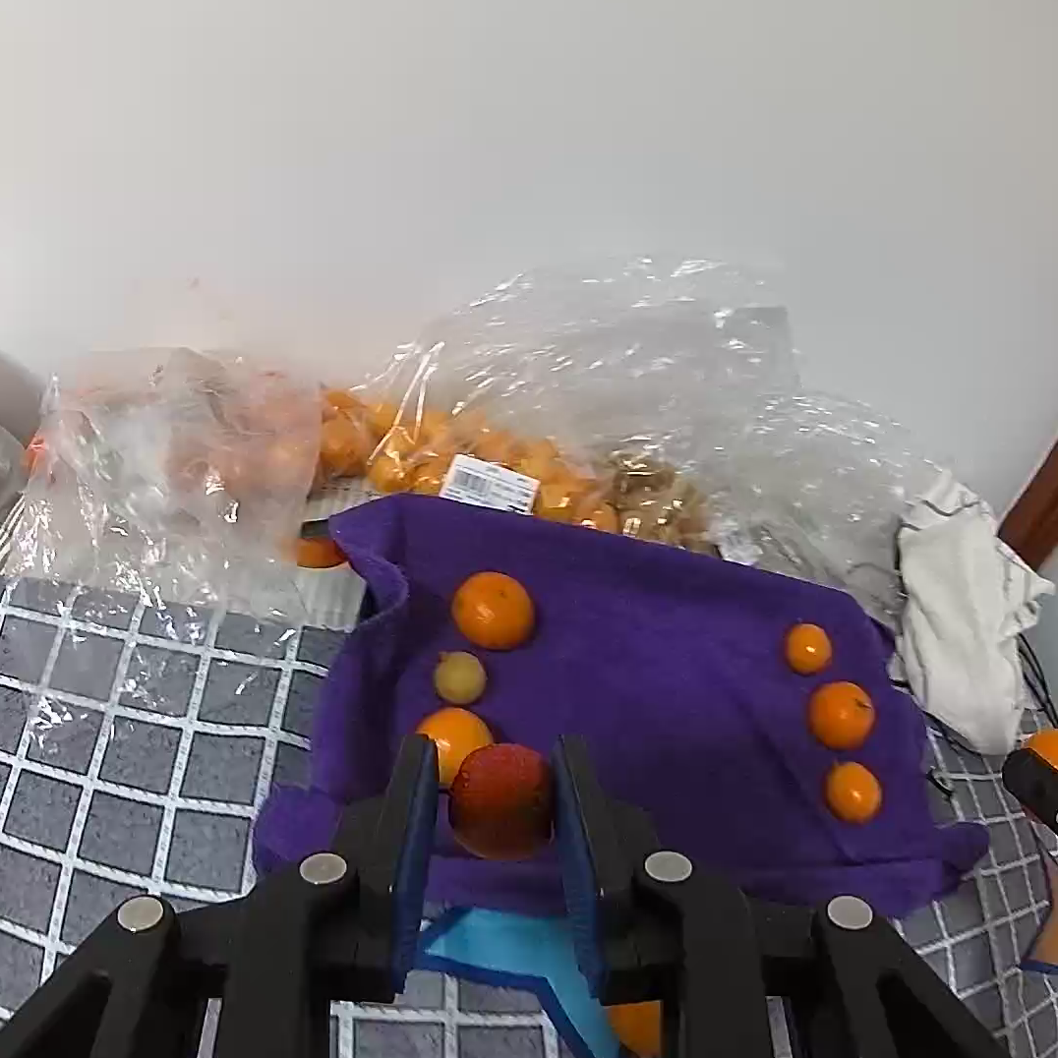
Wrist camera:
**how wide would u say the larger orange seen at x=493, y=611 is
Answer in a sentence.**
Width-wise, the larger orange seen at x=493, y=611 comes in at 4.2 cm.

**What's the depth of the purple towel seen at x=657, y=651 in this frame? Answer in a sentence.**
From the lens, the purple towel seen at x=657, y=651 is about 34.6 cm away.

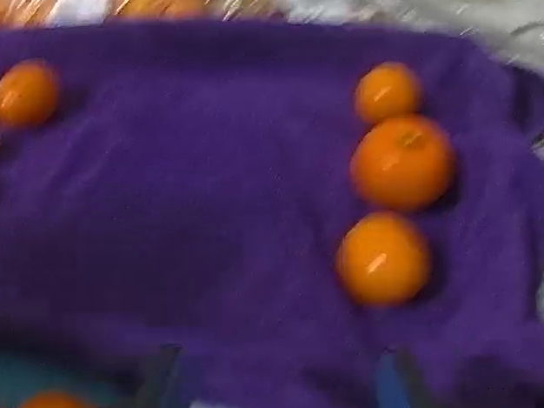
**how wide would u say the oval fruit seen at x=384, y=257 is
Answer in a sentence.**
Width-wise, the oval fruit seen at x=384, y=257 comes in at 3.5 cm.

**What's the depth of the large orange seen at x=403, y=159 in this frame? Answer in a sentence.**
From the lens, the large orange seen at x=403, y=159 is about 21.9 cm away.

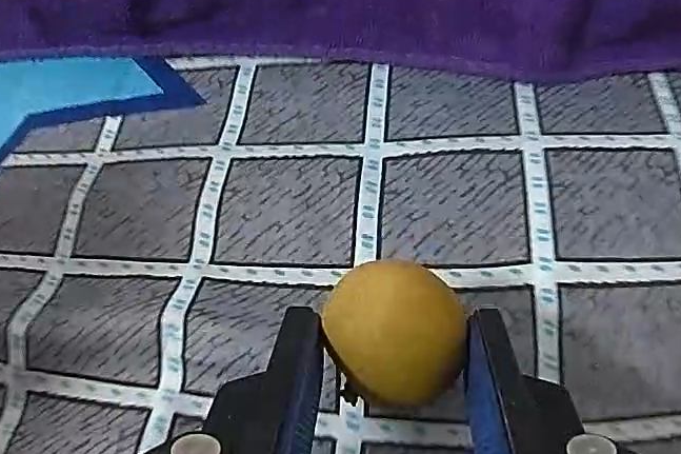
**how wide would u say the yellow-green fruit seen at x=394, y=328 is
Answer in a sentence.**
Width-wise, the yellow-green fruit seen at x=394, y=328 comes in at 2.5 cm.

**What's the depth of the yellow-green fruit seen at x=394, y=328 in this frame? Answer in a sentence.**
From the lens, the yellow-green fruit seen at x=394, y=328 is about 10.7 cm away.

